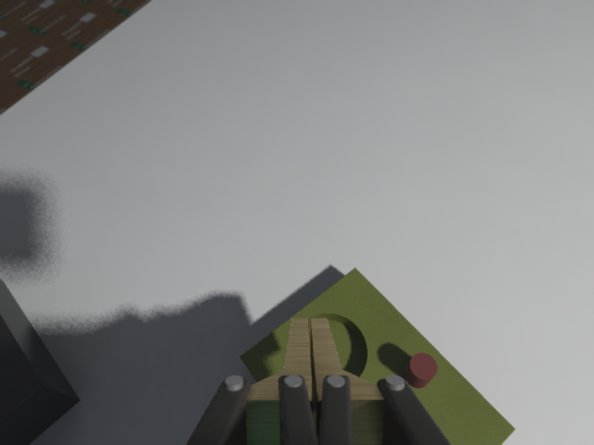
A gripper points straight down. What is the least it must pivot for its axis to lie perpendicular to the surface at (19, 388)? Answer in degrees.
0
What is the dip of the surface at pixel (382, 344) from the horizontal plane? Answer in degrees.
0
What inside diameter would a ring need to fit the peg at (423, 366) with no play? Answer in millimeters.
10
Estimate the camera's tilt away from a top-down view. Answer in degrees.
34
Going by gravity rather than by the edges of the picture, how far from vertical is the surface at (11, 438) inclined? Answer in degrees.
0
